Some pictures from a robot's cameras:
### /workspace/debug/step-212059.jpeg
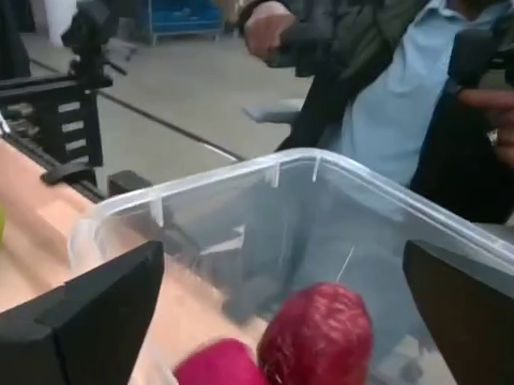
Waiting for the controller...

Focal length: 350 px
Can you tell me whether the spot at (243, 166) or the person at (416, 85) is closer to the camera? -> the spot at (243, 166)
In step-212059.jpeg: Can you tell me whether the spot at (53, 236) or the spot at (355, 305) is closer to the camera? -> the spot at (355, 305)
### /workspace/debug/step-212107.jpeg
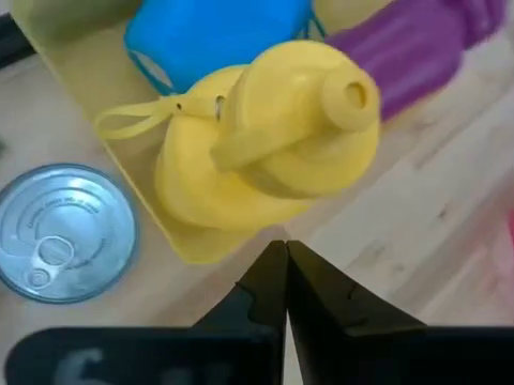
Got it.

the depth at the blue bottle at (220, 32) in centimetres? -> 22.1cm
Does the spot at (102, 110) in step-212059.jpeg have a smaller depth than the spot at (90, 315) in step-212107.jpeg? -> no
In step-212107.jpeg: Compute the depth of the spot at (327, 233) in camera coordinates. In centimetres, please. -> 30.2cm
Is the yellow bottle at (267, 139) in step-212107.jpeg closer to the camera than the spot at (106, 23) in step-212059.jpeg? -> yes
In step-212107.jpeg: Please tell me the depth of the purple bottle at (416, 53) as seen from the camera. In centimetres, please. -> 22.2cm
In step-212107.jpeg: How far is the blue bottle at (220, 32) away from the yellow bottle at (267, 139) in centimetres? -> 15.2cm
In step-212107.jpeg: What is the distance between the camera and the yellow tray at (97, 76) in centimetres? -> 24.9cm
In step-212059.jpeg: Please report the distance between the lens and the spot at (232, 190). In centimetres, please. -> 22.3cm
